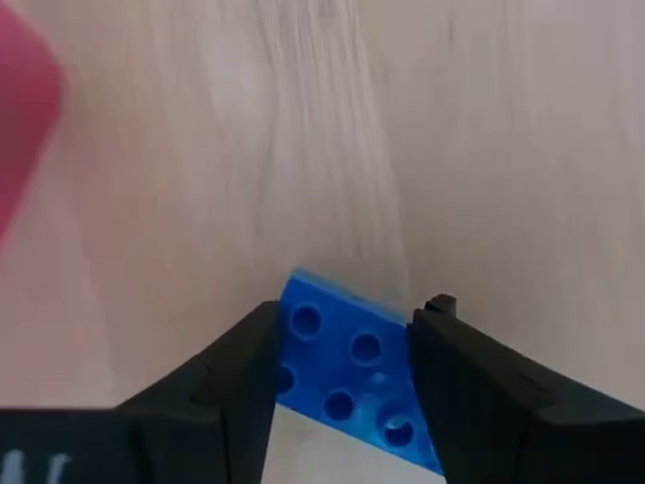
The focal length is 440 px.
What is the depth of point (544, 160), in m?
0.11
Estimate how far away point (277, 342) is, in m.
0.09
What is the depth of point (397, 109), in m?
0.11
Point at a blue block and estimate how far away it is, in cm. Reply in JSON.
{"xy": [346, 377], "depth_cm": 10.5}
